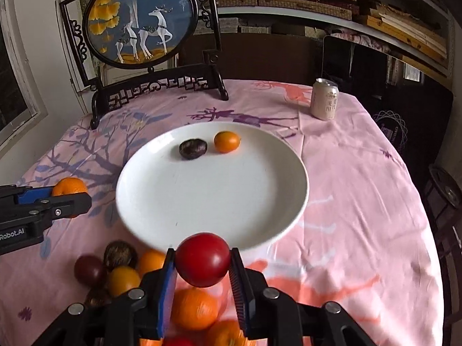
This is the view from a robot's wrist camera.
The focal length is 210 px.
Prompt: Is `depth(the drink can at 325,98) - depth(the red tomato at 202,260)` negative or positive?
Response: positive

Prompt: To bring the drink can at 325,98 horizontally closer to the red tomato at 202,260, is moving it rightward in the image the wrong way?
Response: yes

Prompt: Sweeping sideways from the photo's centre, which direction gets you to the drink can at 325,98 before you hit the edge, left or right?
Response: right

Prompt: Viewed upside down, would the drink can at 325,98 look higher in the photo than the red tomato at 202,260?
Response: no

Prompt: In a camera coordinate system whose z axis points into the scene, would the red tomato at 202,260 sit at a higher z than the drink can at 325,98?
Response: no

